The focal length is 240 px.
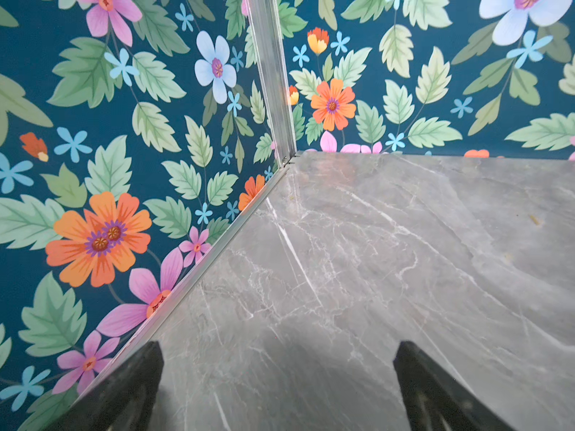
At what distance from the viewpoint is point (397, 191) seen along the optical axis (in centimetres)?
34.4

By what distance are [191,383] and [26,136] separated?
235 mm

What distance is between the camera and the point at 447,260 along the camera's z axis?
0.245 metres

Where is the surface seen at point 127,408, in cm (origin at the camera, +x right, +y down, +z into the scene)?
(-5.5, 6.3, 8.2)

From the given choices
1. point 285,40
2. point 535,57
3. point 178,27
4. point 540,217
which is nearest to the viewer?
point 540,217

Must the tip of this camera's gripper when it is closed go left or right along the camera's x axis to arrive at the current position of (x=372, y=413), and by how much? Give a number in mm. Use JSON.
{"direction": "right", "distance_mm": 59}

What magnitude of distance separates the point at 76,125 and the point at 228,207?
0.220 metres

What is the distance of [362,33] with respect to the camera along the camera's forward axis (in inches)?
15.14

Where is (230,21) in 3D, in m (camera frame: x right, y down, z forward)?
(-0.084, -0.270, 0.359)

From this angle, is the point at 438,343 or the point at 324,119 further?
the point at 324,119

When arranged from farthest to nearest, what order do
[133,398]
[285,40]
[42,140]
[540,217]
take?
[285,40] → [540,217] → [42,140] → [133,398]

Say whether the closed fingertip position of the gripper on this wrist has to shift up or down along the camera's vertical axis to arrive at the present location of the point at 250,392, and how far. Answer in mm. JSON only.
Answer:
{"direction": "down", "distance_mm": 77}

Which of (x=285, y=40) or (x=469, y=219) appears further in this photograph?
(x=285, y=40)

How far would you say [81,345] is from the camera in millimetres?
250

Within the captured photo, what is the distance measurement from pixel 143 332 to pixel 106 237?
0.108m

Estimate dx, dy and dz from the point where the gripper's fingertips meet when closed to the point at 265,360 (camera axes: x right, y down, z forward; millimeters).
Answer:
(-17, 63, 107)

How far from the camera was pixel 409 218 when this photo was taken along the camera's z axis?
300mm

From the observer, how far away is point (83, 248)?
24.2 centimetres

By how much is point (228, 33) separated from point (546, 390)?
0.484 metres

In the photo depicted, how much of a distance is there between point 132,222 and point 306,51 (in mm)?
388

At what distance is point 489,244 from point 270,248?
236 millimetres

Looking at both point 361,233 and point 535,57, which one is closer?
point 361,233

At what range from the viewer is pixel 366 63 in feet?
1.329

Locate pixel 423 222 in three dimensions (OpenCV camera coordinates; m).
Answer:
(0.162, 0.009, 0.290)

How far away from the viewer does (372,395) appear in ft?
0.561

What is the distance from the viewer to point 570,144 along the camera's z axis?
342 mm

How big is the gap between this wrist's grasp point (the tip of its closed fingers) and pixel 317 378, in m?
0.114
